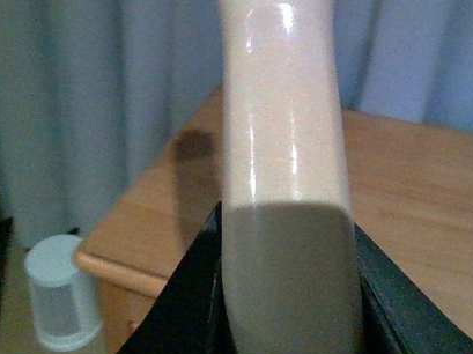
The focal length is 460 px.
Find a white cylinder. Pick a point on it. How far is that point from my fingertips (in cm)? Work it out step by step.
Where the fingertips would meet: pixel (273, 220), depth ≈ 10.0 cm
White cylinder: pixel (66, 314), depth ≈ 76.7 cm
Forward = object depth - fingertip depth = 76.7 - 10.0 = 66.7 cm
Right of the fingertips ≈ -29.4 cm
Down from the fingertips ≈ 30.8 cm
Straight-line distance = √(forward² + right² + down²) = √(66.7² + (-29.4)² + 30.8²) = 79.1 cm
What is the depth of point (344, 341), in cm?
7.1
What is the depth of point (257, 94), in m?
0.085
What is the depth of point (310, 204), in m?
0.076
